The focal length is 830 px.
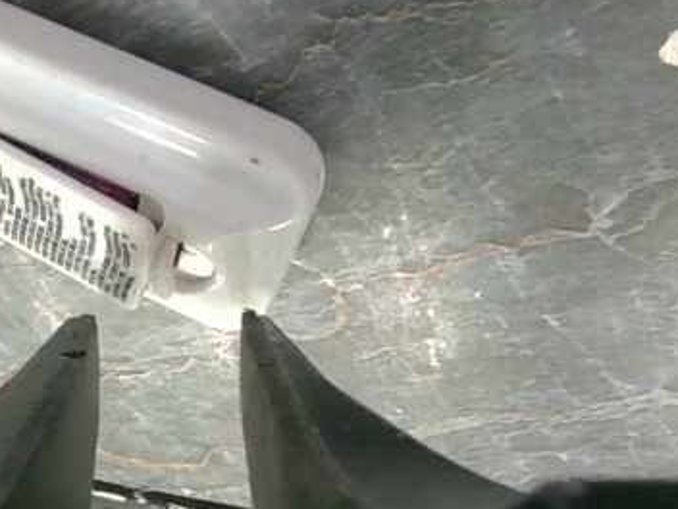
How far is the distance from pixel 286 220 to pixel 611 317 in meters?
0.06

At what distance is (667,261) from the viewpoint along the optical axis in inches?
5.99

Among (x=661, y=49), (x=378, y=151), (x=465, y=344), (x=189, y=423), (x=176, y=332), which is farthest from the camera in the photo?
(x=189, y=423)

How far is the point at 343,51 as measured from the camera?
0.14 metres

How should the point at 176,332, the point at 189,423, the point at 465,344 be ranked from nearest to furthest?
the point at 465,344 → the point at 176,332 → the point at 189,423

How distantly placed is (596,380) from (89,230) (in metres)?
0.10

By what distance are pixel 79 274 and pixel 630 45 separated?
9.6cm

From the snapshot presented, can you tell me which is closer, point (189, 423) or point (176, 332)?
point (176, 332)

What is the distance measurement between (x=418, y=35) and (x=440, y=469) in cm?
7.2

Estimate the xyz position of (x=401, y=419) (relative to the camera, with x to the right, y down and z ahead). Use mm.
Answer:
(13, 39, 203)

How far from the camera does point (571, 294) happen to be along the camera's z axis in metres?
0.16

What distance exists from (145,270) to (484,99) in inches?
2.48

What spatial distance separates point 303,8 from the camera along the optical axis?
13.3 cm

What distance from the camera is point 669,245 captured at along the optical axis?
15.0 centimetres

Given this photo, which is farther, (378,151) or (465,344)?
(465,344)

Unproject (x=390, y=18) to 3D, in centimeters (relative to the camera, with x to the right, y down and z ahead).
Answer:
(0.7, -3.6, 13.1)

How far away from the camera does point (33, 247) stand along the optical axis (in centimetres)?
14.8

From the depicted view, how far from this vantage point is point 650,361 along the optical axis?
0.17 meters

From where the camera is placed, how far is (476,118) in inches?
5.54

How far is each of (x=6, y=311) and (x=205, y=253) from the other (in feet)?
0.31

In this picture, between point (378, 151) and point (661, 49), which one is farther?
point (378, 151)

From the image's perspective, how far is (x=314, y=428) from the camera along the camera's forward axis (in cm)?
9.3

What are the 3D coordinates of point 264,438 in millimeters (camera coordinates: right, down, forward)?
(-9, 22, 102)
